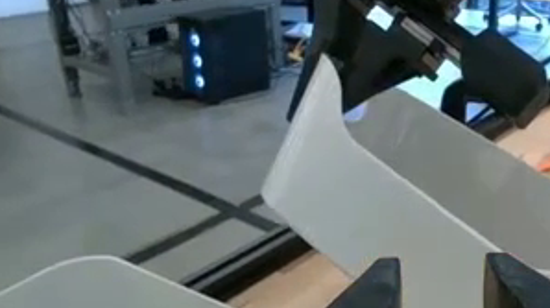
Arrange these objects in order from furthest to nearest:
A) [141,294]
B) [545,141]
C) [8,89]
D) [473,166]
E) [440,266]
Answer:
[8,89] → [545,141] → [473,166] → [141,294] → [440,266]

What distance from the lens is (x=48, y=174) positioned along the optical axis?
270.3 centimetres

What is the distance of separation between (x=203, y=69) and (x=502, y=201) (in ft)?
10.161

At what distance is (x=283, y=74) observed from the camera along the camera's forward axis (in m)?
3.898

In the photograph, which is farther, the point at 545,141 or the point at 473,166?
the point at 545,141

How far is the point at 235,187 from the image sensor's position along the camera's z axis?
2455 mm

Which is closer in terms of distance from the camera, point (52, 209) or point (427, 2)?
point (427, 2)

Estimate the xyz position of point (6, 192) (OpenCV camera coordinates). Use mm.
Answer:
(-1036, 157, 2573)

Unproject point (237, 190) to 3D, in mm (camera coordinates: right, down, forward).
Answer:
(-137, 147, 2417)

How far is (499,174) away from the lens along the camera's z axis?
0.353 meters

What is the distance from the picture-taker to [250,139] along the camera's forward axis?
115.17 inches

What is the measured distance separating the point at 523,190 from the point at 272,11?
11.121 ft

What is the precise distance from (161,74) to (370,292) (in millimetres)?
3638

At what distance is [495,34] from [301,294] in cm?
21.9

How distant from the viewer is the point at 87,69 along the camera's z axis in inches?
141.96

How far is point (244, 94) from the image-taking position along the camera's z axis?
3.570 metres

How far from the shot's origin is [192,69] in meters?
3.411

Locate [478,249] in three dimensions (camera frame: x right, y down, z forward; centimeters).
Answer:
(7.4, 3.5, 20.7)

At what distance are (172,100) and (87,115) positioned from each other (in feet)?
1.478

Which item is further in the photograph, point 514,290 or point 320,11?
point 320,11

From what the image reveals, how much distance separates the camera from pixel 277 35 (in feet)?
12.448

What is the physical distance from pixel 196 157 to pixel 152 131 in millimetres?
439

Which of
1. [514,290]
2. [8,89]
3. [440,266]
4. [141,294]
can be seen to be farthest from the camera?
[8,89]
